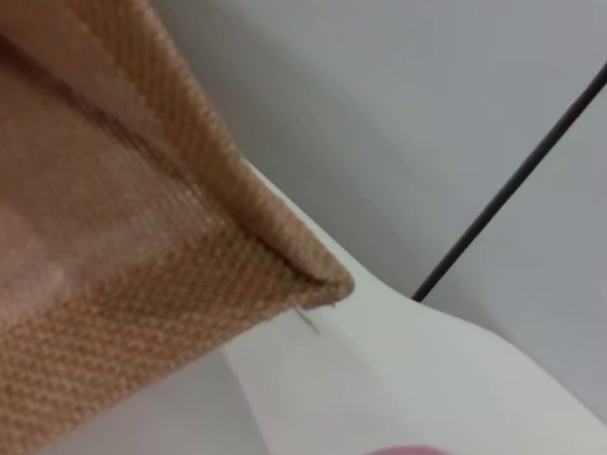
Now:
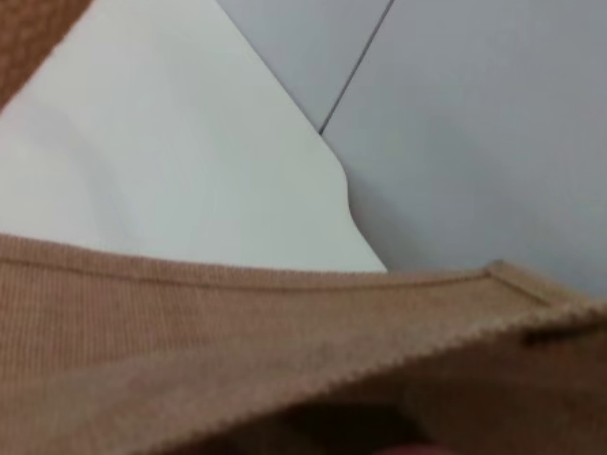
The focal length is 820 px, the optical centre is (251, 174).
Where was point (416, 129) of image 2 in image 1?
out of view
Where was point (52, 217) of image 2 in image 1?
out of view
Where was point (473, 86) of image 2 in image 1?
out of view
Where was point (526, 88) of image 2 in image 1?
out of view
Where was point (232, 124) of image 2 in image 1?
out of view
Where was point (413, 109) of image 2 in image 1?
out of view
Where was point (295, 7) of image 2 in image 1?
out of view
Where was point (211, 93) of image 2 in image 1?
out of view
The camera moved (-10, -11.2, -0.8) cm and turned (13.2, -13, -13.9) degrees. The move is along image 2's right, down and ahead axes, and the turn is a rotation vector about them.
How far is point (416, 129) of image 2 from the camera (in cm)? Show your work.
In image 1: out of view, so can't triangulate
Estimated depth ≈ 46.6 cm
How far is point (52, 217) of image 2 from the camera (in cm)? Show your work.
In image 1: out of view, so can't triangulate
Estimated depth ≈ 38.3 cm
